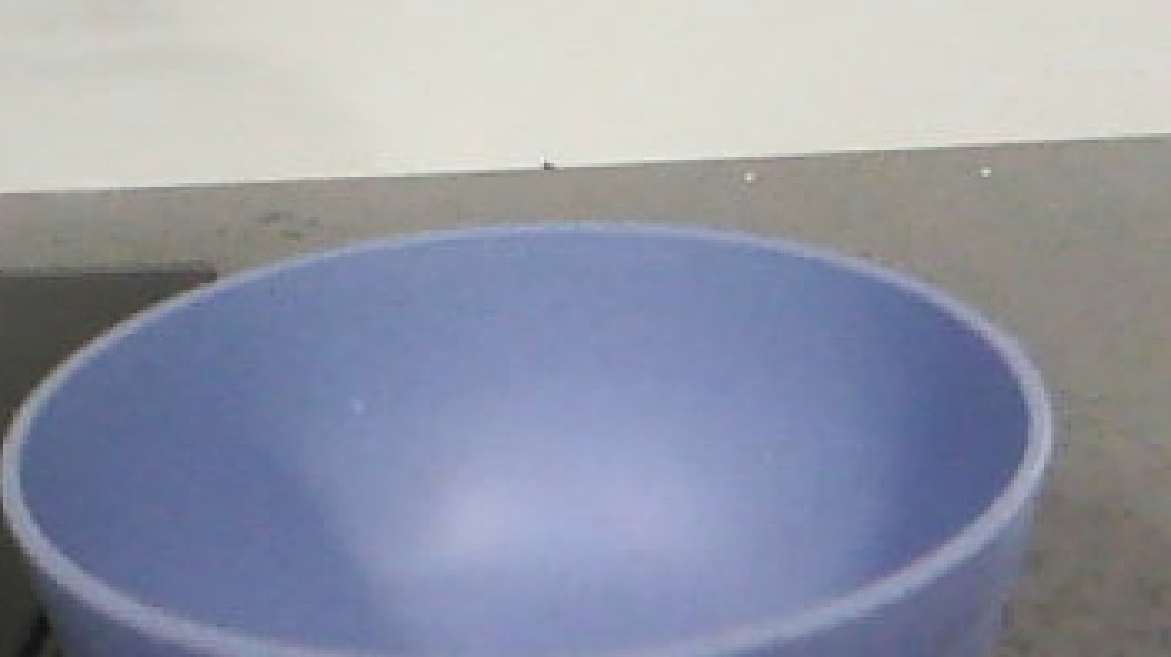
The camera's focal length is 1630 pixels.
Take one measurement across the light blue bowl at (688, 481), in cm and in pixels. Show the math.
Real size ≈ 12.6 cm
Edge pixels: (19, 541), (1016, 572)
Apparent size = √((1016 - 19)² + (572 - 541)²) = 997 px
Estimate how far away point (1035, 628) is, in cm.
30.8
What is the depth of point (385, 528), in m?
0.300
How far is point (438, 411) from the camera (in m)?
0.305
